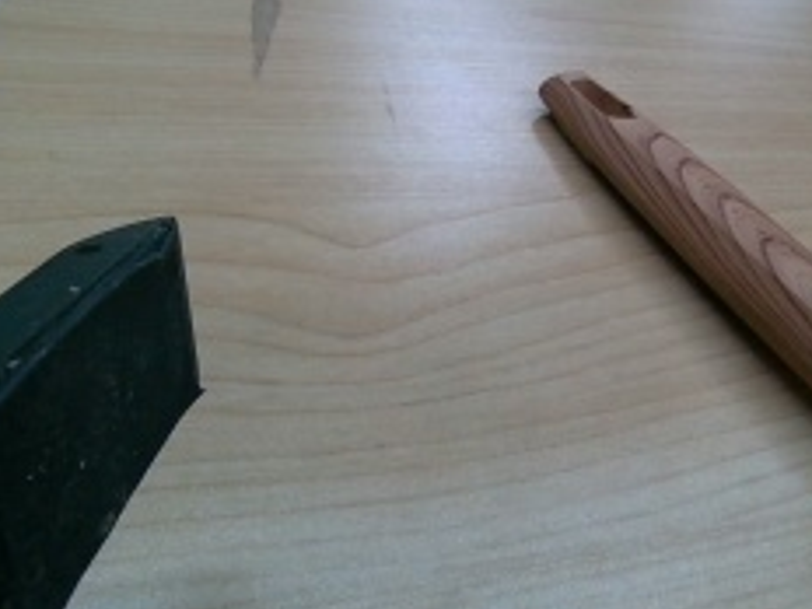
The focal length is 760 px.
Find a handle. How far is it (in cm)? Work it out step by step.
Position in the image: (722, 243)
Edges: (692, 267), (754, 206)
Size in the image = √((754 − 692)² + (267 − 206)²) = 87 px
True size ≈ 1.9 cm
Distance from the camera = focal length × true size / size in the image = 760 × 1.9 / 87 = 16.6 cm
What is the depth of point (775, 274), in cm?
15.8
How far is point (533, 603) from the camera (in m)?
0.120
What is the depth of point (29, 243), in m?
0.155
